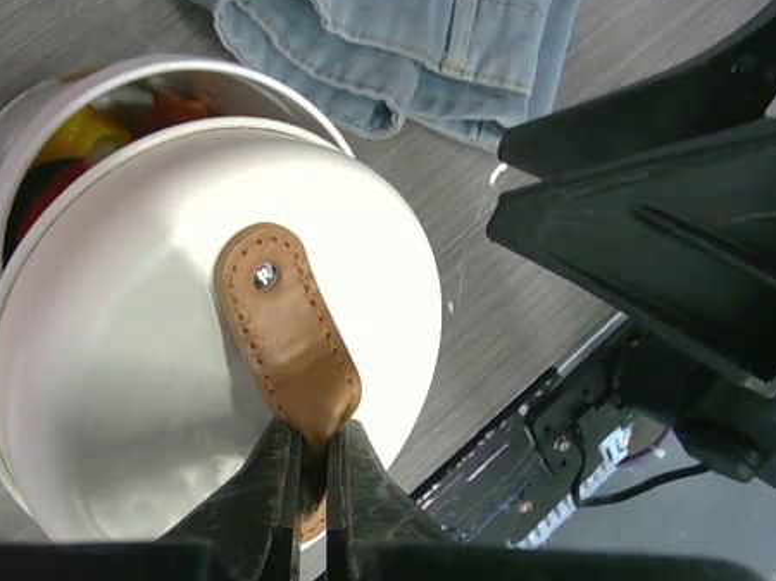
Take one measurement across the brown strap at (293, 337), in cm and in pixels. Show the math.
Actual size ≈ 1.8 cm
Edge pixels: (246, 358), (333, 320)
Apparent size = √((333 - 246)² + (358 - 320)²) = 95 px
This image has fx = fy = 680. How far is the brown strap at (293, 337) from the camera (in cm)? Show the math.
Depth = focal length · actual size / apparent size = 680 · 1.8 / 95 = 12.9 cm
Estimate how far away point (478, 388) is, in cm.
45.3
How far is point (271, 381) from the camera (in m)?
0.131
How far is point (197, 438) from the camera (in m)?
0.136
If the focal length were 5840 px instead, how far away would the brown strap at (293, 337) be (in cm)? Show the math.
Depth = focal length · actual size / apparent size = 5840 · 1.8 / 95 = 110.7 cm
